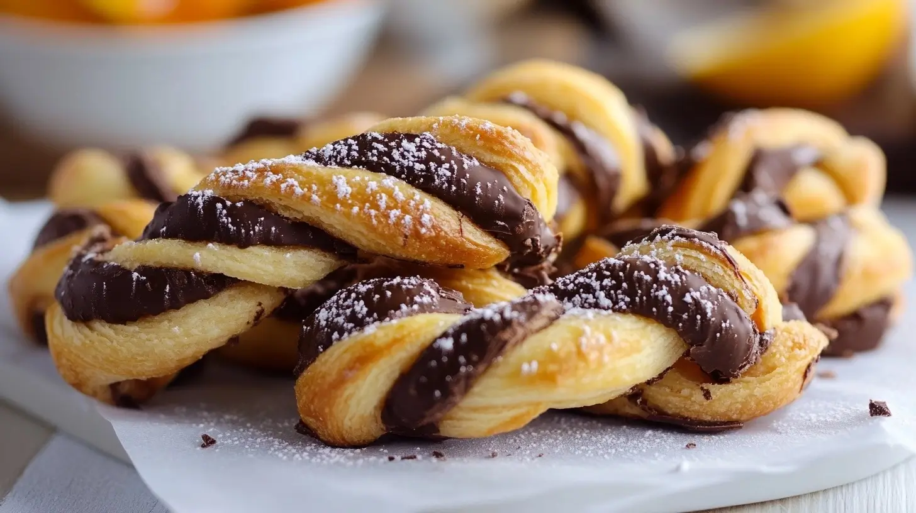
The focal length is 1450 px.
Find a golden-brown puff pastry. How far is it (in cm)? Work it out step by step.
Pixel: (538, 344)
Edge pixels: (296, 385), (816, 330)
Size in the image = √((816 - 296)² + (385 - 330)²) = 523 px
True size ≈ 11.0 cm
Distance from the camera = focal length × true size / size in the image = 1450 × 11.0 / 523 = 30.5 cm
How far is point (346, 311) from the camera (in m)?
0.313
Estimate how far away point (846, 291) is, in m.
0.374
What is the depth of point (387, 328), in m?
0.305
